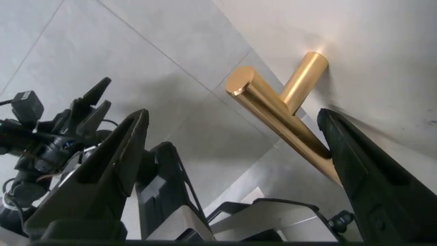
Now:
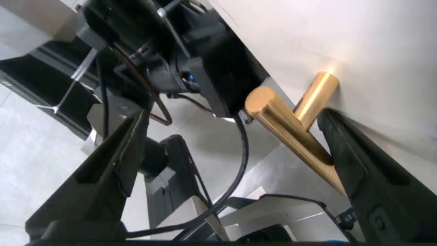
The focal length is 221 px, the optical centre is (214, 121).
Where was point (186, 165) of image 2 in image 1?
[176, 173]
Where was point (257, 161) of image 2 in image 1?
[252, 163]
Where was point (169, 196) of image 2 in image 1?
[160, 206]
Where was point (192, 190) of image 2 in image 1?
[182, 199]
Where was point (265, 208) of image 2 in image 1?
[258, 213]
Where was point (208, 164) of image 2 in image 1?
[202, 168]
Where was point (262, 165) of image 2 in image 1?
[257, 167]
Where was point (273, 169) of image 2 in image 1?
[268, 171]
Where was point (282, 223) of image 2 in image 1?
[275, 228]
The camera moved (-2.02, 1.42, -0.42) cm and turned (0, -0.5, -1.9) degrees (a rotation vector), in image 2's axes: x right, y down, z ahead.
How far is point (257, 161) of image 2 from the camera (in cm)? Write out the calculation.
Match in image 1: (252, 163)
Lens distortion: small
Corrected for the turn = (252, 163) rotated by (0, 0.5, 1.9) degrees = (253, 164)
Disparity in x = 253 - 257 = -4 px, too small to triangulate
Estimated depth ≈ 88.9 cm
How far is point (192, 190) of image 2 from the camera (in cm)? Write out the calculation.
Match in image 1: (182, 199)
Lens distortion: small
Corrected for the turn = (182, 199) rotated by (0, 0.5, 1.9) degrees = (181, 198)
Disparity in x = 181 - 192 = -11 px
Pixels from centre = 181 - 214 = -33 px
Depth = (focal length * move right - pixels from centre * move ahead) / disparity = (221 * (-2.02) - (-33) * (-0.42)) / (-11) = (-446.42 - 13.86) / (-11) = -460.28 / (-11) = 41.8 cm
